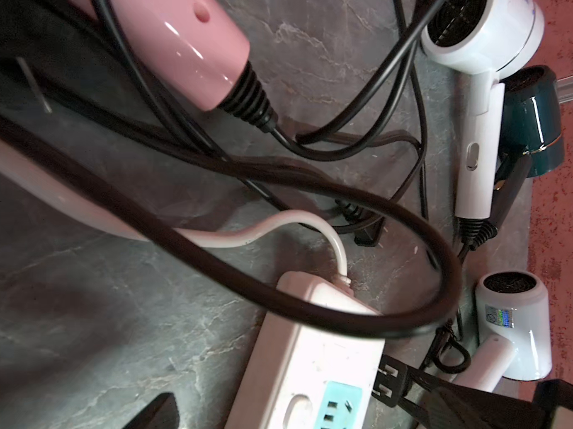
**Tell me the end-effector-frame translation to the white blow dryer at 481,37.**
Right by 5.4 in, up by 5.0 in, forward by 7.8 in

